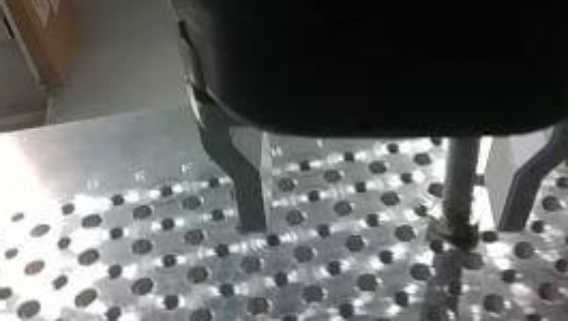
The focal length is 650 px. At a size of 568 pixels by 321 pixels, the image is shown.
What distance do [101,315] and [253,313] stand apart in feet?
0.179

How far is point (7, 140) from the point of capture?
32.0 cm

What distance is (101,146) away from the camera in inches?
12.15

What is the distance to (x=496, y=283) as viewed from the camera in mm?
225

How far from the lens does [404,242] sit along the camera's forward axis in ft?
0.803

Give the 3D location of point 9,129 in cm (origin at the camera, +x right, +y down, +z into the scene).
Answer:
(-60.4, -6.7, 150.1)

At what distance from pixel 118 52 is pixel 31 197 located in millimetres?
1470

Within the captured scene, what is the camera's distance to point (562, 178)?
0.859ft

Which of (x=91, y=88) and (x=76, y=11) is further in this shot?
(x=76, y=11)

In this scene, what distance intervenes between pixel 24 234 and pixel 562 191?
0.713 feet

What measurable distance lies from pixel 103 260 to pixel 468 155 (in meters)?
0.143

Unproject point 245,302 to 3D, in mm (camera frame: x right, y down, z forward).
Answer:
(-14, 51, 232)

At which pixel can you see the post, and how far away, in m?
[457,180], 0.228 m

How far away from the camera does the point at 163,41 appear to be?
1713mm

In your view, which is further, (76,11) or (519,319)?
(76,11)

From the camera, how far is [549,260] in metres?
0.230

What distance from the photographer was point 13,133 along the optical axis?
32.4 centimetres

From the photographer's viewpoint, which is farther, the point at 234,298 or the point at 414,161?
the point at 414,161
